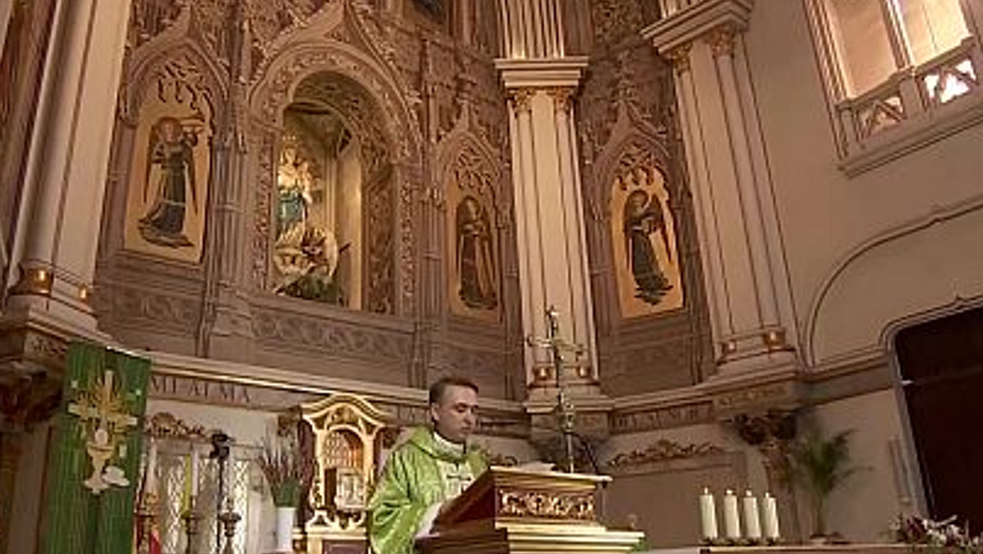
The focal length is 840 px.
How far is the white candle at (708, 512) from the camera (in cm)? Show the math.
Edges: (705, 488), (711, 543)
Actual size ≈ 38.7 cm
Size in the image = sqrt((711 - 705)^2 + (543 - 488)^2) = 55 px
Depth = focal length * actual size / size in the image = 840 * 38.7 / 55 = 591.1 cm
